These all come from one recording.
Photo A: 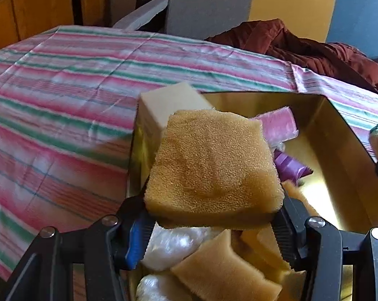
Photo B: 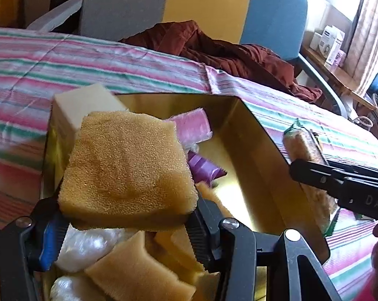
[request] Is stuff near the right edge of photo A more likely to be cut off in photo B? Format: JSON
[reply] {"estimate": "no"}
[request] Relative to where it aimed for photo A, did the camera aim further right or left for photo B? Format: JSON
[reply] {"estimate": "right"}
